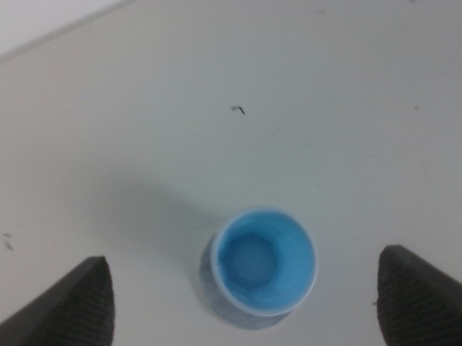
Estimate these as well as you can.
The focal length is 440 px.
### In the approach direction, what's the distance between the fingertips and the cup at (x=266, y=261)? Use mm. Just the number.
222

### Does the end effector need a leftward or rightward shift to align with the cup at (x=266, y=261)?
right

